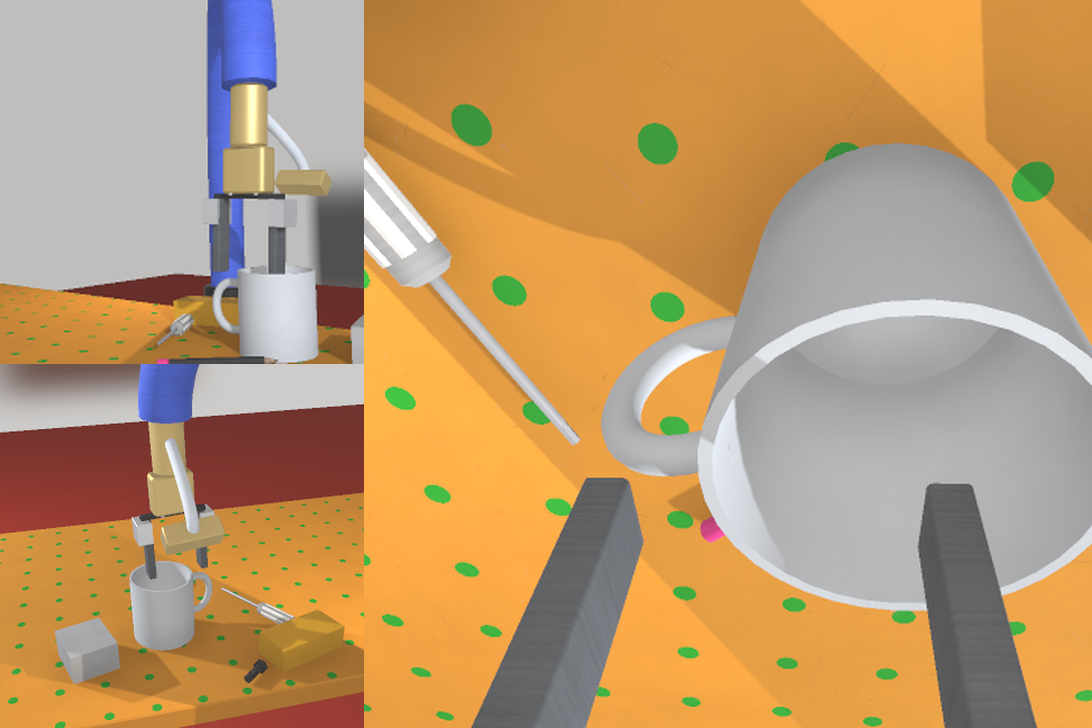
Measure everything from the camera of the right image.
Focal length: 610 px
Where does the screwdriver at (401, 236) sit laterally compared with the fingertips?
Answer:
Left 4.7in
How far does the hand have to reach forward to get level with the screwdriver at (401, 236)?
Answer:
Approximately 3.0in
